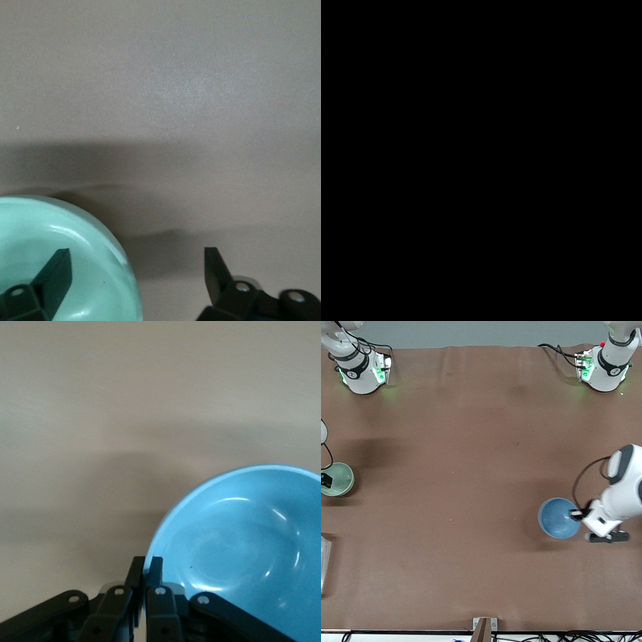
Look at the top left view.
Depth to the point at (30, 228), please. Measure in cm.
17

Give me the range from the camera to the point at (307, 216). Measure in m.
0.19

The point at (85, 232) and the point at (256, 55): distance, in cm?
17

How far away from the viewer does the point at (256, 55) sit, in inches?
7

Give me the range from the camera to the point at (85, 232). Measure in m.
0.17

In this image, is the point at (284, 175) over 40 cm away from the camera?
Nope

